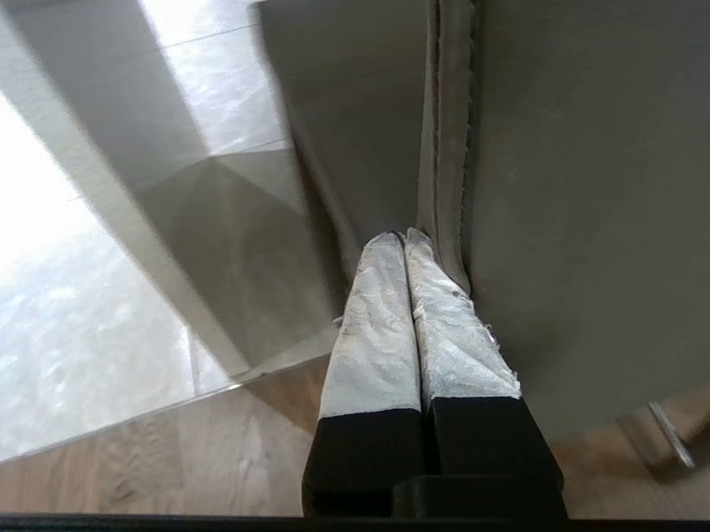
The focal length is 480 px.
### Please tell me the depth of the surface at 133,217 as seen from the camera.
Somewhere near 515 mm.

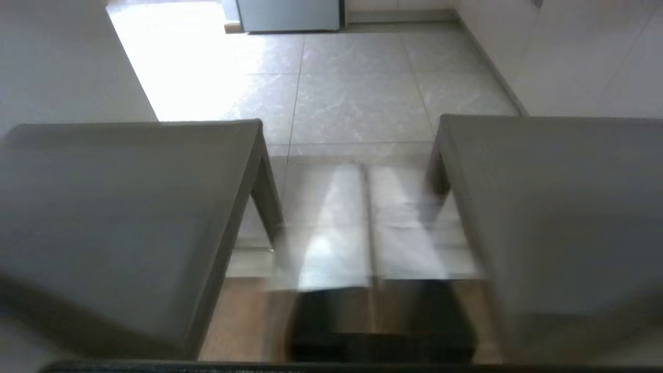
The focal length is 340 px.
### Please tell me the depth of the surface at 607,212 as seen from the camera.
Somewhere near 386 mm.

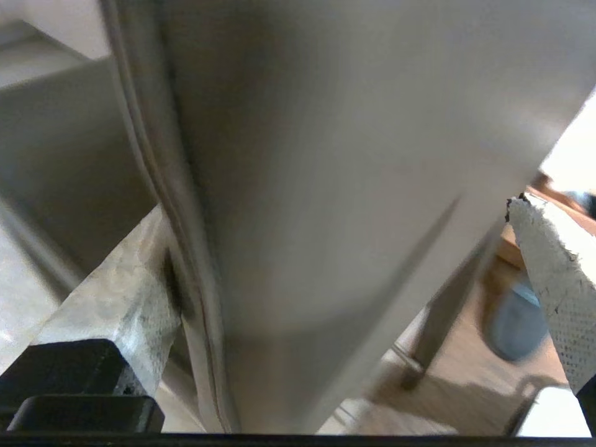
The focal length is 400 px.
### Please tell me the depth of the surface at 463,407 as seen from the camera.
Somewhere near 768 mm.

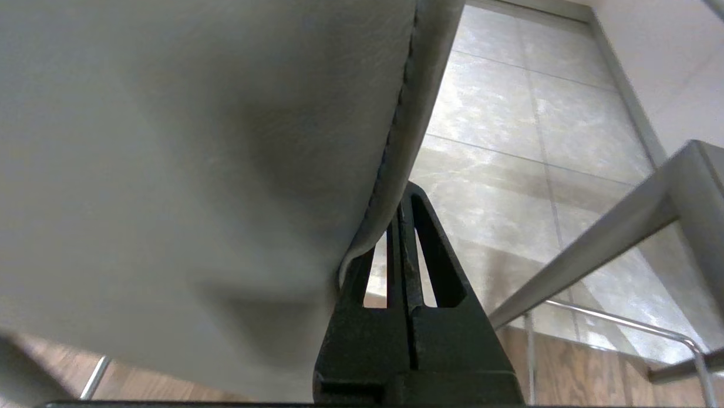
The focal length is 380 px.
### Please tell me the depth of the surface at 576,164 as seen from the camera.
Somewhere near 1276 mm.

